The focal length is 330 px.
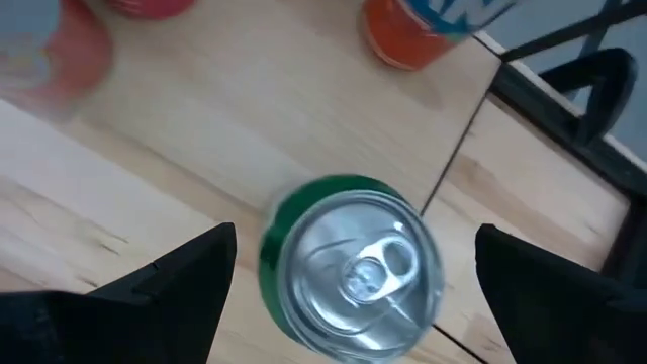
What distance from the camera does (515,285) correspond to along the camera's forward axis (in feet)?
0.28

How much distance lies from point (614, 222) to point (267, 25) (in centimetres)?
36.1

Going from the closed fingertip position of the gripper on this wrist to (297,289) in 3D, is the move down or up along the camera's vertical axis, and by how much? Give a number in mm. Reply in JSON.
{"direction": "down", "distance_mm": 31}

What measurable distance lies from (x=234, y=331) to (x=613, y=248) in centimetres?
35.6

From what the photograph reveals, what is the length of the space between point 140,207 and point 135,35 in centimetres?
11.9

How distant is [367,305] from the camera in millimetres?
157

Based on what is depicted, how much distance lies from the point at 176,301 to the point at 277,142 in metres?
0.16

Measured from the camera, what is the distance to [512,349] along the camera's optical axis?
8.7cm

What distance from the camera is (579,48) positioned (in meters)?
0.31

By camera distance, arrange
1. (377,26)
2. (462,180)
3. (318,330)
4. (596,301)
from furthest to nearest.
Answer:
(462,180) → (377,26) → (318,330) → (596,301)

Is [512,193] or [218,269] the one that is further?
[512,193]

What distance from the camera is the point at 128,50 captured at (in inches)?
7.82

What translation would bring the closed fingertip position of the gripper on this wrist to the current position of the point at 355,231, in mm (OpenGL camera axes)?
(4, -4, -49)

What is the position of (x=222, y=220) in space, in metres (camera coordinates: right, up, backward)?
(-0.080, -0.029, -0.254)

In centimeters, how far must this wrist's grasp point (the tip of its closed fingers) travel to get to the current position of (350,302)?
6.0

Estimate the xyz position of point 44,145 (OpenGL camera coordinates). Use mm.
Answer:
(-198, 27, -229)

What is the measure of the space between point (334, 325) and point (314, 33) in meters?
0.18

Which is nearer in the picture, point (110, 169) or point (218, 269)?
point (218, 269)

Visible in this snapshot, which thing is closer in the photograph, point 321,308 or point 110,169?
point 321,308

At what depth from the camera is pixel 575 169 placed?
305 mm

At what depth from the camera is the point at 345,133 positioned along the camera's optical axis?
0.753 feet

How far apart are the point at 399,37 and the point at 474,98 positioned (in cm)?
9.4

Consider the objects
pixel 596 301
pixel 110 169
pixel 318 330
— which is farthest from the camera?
pixel 110 169

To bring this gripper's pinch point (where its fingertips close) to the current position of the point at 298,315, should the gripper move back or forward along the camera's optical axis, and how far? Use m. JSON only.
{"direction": "forward", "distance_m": 0.041}

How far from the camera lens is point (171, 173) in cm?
24.6

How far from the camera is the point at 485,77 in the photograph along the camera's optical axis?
25.1cm

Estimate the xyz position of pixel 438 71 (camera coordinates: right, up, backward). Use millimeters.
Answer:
(84, 83, -242)
